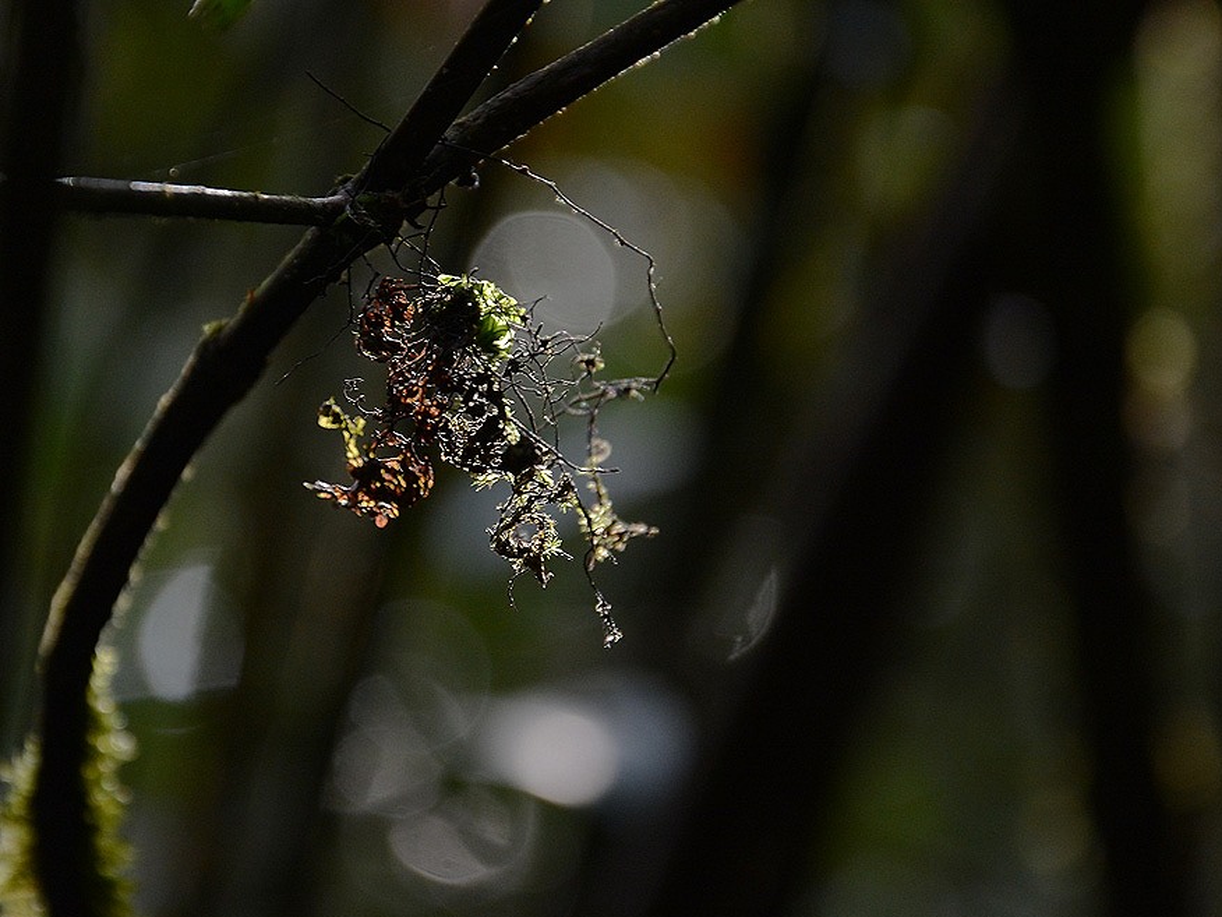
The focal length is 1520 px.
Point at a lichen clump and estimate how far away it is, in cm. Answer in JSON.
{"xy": [479, 420], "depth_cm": 30.1}
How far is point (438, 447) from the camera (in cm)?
30.3
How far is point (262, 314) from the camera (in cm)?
25.6
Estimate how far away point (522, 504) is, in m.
0.314
